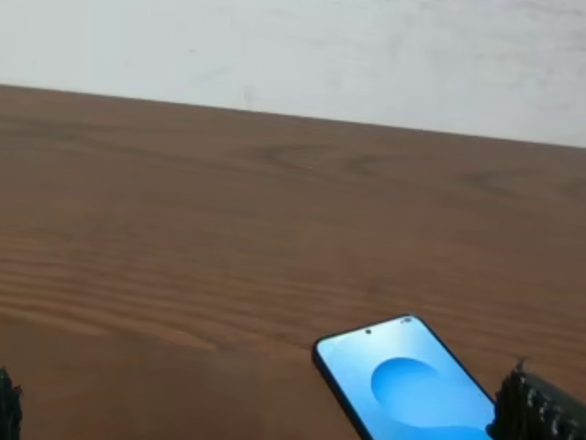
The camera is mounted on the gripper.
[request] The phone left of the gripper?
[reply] No
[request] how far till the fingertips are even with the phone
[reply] 141 mm
